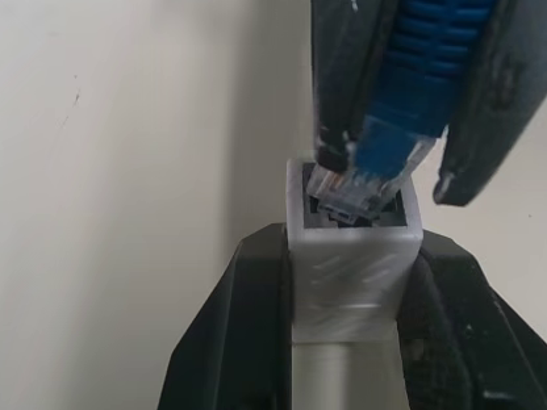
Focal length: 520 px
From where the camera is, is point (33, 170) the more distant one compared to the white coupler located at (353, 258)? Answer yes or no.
yes
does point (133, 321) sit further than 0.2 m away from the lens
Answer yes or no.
no
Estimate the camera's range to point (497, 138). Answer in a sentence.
From the viewpoint of this photo, point (497, 138) is 5.6 cm away.
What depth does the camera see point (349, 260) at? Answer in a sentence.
From the viewpoint of this photo, point (349, 260) is 8.2 cm away.
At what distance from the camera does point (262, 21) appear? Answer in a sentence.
Along the camera's viewing axis, point (262, 21) is 15.6 cm out.
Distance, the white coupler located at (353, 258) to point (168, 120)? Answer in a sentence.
Going straight from the white coupler located at (353, 258) to point (168, 120) covers 7.5 cm.
